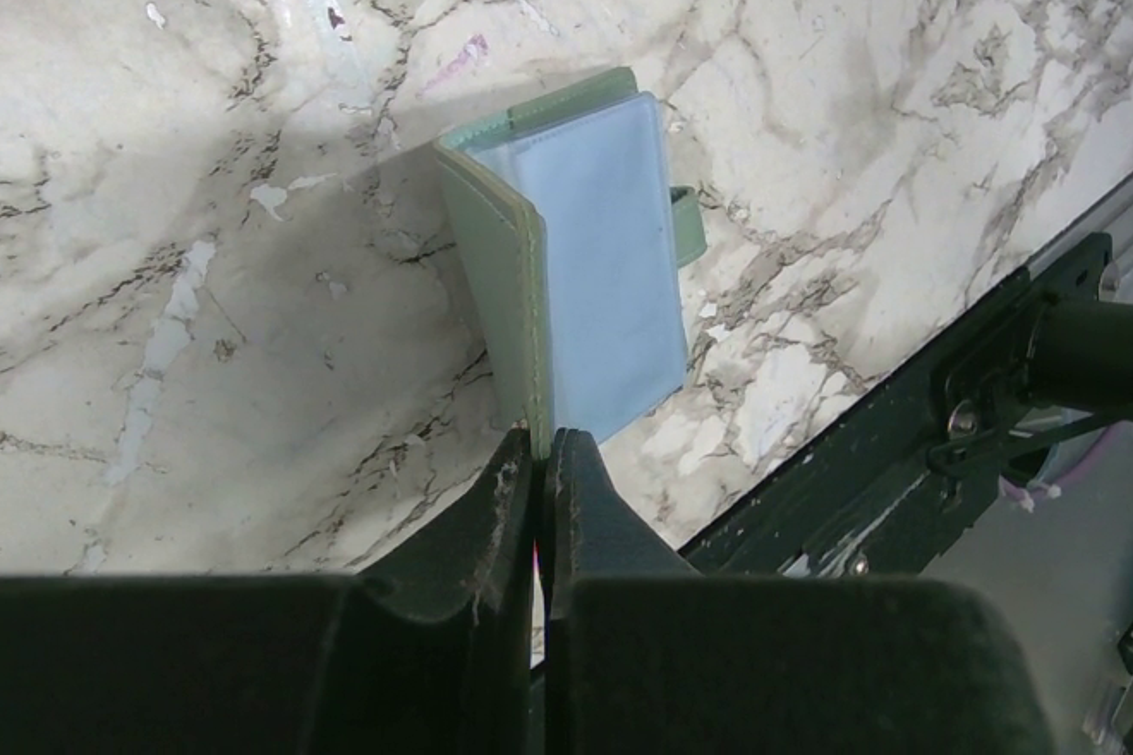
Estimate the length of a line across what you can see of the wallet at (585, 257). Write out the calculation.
Real span ≈ 10.2 cm
Opposite edges: (543, 96), (629, 422)
Apparent span = √((629 - 543)² + (422 - 96)²) = 337 px
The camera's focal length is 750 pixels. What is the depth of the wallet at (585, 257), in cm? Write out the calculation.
Depth = focal length × real span / apparent span = 750 × 10.2 / 337 = 22.7 cm
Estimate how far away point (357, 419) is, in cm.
20.2
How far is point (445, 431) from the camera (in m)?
0.22
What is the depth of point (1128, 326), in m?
0.38
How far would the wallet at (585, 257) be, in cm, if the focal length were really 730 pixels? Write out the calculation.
Depth = focal length × real span / apparent span = 730 × 10.2 / 337 = 22.1 cm
